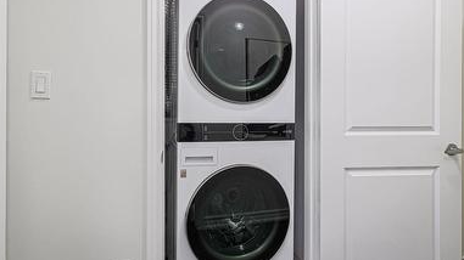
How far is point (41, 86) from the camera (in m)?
1.12
